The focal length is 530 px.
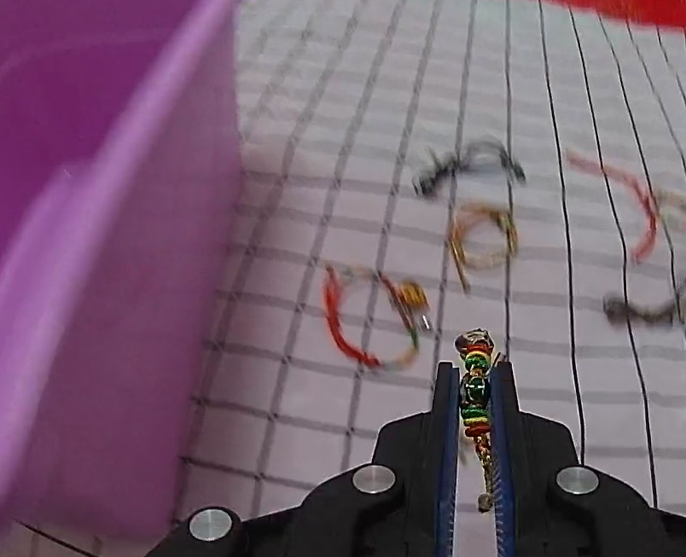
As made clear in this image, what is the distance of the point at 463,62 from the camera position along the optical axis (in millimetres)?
529

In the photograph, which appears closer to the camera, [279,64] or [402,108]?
[402,108]

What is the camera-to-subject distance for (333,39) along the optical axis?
21.79 inches

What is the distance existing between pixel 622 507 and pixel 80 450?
0.563 ft

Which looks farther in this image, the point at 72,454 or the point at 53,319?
the point at 72,454

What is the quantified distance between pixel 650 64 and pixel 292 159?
482 mm

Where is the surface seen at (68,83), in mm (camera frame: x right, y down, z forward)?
(-243, -154, 379)

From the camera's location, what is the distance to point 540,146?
44.8 cm

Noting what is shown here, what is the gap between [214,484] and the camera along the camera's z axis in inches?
11.26

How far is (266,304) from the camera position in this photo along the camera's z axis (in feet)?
1.162

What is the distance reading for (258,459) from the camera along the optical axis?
0.295 m

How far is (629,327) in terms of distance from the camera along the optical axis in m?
0.335

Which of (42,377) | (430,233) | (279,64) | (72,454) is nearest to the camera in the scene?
(42,377)

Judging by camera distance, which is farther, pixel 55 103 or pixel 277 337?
pixel 55 103

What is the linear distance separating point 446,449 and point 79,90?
1.401ft

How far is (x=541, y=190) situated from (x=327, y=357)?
229 mm

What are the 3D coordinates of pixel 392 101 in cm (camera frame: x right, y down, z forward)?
(4.4, -16.9, 48.2)

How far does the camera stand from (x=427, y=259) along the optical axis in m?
0.375

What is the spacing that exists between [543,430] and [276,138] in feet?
1.312

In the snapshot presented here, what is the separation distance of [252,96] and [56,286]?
0.388m

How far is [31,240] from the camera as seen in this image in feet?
1.281

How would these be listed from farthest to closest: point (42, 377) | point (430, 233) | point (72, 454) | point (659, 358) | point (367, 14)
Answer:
point (367, 14)
point (430, 233)
point (659, 358)
point (72, 454)
point (42, 377)

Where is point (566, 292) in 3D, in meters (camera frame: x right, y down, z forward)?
(0.161, 0.011, 0.355)
